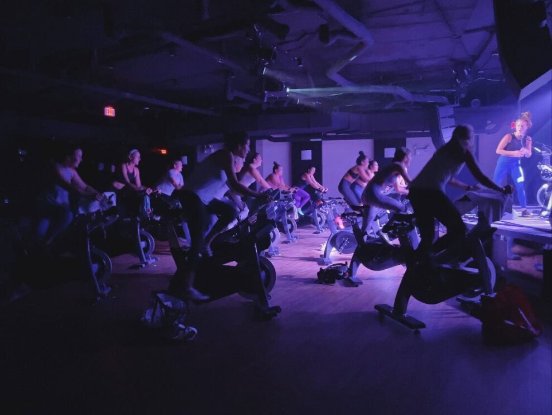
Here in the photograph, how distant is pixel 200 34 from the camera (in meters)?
5.29

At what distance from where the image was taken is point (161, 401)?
233 centimetres

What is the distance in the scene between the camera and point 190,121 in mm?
13891

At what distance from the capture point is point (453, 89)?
10.4m

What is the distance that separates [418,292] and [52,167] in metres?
4.31

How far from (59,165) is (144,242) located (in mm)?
2324

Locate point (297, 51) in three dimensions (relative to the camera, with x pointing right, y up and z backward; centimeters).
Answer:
(41, 303, -785)

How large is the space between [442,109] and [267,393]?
10551 millimetres

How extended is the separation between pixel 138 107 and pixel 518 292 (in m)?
11.2

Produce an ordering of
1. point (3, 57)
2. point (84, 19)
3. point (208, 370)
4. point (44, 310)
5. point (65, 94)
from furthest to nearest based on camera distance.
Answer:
point (65, 94) → point (3, 57) → point (84, 19) → point (44, 310) → point (208, 370)

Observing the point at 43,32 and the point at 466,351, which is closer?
the point at 466,351

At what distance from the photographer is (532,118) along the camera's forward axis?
9.54 metres

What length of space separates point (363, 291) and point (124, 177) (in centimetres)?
447

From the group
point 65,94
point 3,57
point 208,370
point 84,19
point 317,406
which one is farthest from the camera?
point 65,94

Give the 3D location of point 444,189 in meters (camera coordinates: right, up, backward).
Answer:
(1.58, 0.17, -3.80)

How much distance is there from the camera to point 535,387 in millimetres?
2408

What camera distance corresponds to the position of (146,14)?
572 centimetres

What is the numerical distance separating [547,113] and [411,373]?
9215mm

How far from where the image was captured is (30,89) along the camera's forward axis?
9.68m

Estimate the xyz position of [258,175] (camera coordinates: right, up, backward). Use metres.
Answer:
(-0.27, 0.50, -6.25)

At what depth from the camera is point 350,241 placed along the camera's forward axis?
664 centimetres

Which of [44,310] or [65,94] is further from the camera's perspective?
[65,94]

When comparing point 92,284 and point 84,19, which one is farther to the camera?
point 84,19
